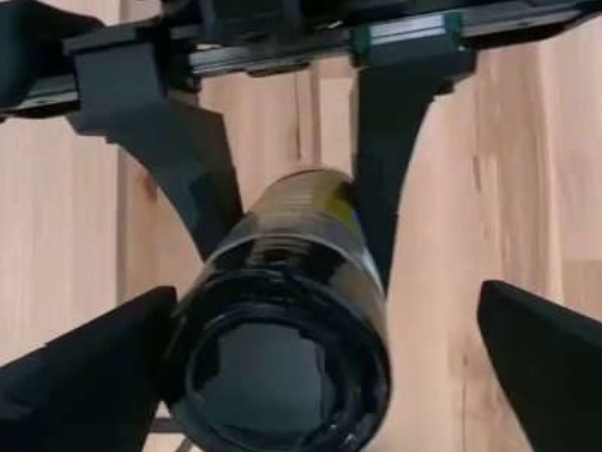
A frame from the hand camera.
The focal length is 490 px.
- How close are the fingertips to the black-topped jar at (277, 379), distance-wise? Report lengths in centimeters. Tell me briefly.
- approx 2.9 cm
